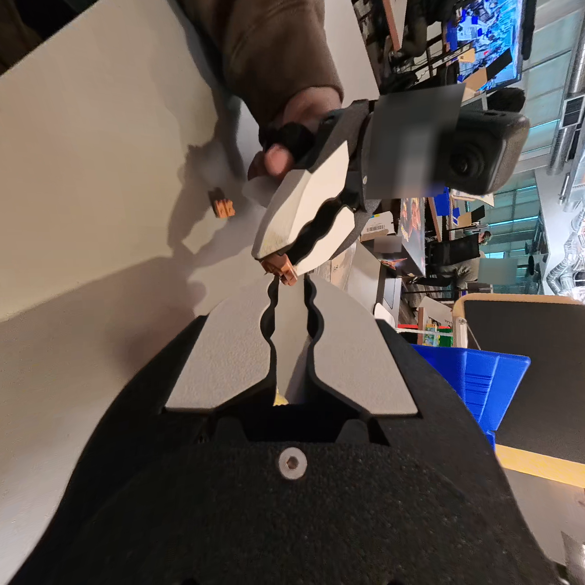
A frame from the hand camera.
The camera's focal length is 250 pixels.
[request] Estimate how far from the lens the surface at (x=471, y=388) is.
[reply] 300 mm
[request] Give the depth of the surface at (x=317, y=283) relative to the camera.
[reply] 117 mm
[request] How far back from the lens is the surface at (x=234, y=409)?
[reply] 65 mm
[request] Calculate the distance from the surface at (x=529, y=19) to the surface at (x=320, y=250).
[reply] 6794 mm
[request] Distance between the surface at (x=517, y=407) and the surface at (x=234, y=409) please
[reply] 629 mm
